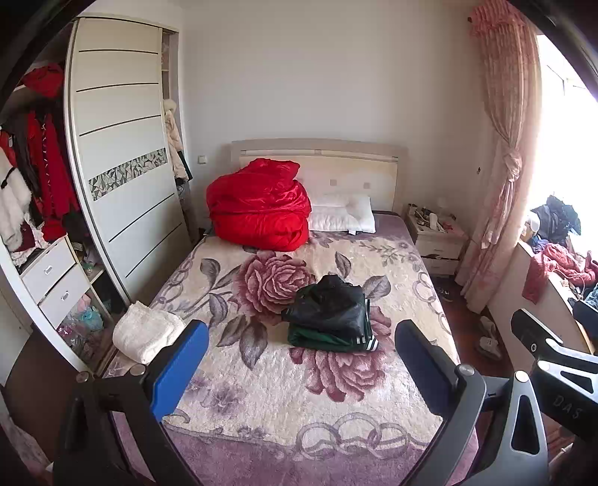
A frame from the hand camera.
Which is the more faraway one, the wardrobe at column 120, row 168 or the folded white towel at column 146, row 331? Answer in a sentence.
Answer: For the wardrobe at column 120, row 168 versus the folded white towel at column 146, row 331, the deeper object is the wardrobe.
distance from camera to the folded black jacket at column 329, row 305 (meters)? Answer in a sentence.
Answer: The folded black jacket at column 329, row 305 lies at roughly 0.897 m from the camera.
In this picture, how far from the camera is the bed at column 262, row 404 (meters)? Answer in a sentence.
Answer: The bed at column 262, row 404 is at a depth of 0.627 m.
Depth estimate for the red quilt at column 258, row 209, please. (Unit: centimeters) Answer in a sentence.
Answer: In camera coordinates, the red quilt at column 258, row 209 has a depth of 133.5 cm.
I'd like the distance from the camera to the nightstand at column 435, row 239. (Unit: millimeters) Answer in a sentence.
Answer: The estimated depth of the nightstand at column 435, row 239 from the camera is 1694 mm.
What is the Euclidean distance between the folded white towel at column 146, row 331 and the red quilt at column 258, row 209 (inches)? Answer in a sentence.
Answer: The real-world distance between the folded white towel at column 146, row 331 and the red quilt at column 258, row 209 is approximately 35.9 in.
